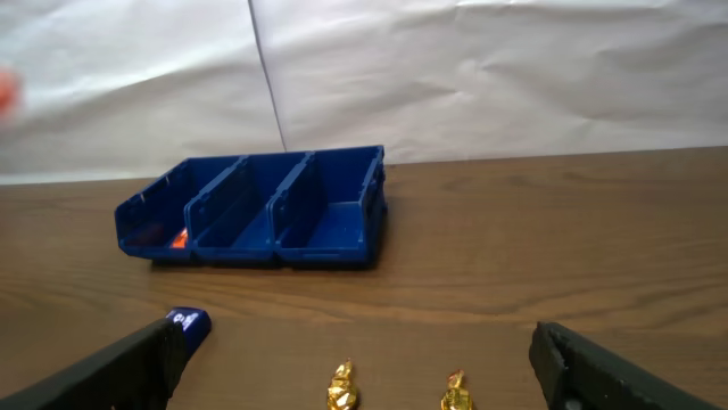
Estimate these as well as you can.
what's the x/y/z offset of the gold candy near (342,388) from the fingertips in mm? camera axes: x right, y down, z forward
(-14, 100, 169)

